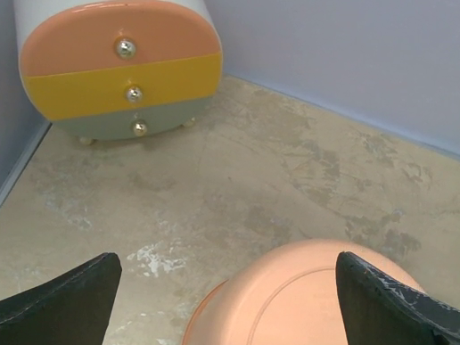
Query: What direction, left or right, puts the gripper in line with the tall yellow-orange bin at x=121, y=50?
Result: Left
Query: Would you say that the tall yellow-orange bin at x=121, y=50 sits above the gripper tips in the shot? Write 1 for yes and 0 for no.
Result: 1
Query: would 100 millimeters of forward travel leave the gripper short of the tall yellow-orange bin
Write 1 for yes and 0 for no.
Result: 1
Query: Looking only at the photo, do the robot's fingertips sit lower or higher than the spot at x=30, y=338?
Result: Higher
